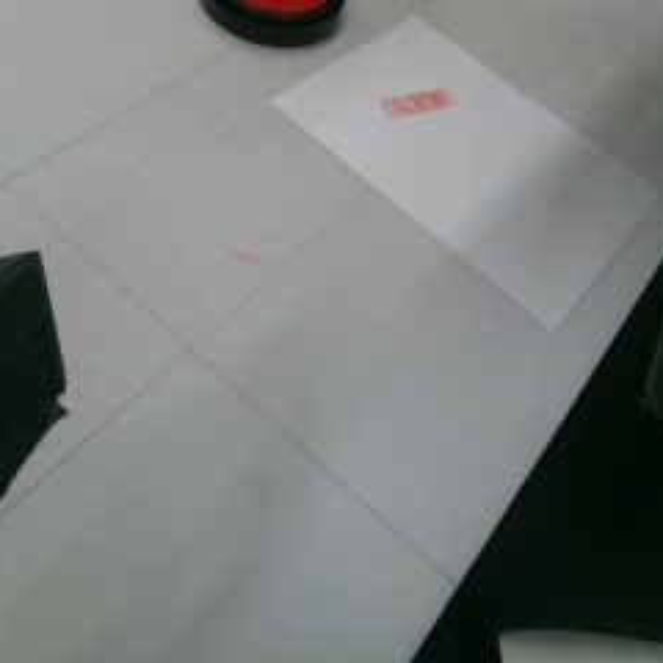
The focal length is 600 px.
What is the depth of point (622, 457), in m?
0.22
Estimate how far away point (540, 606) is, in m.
0.20
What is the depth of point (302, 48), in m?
0.27
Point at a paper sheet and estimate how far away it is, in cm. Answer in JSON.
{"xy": [506, 186], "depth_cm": 25.6}
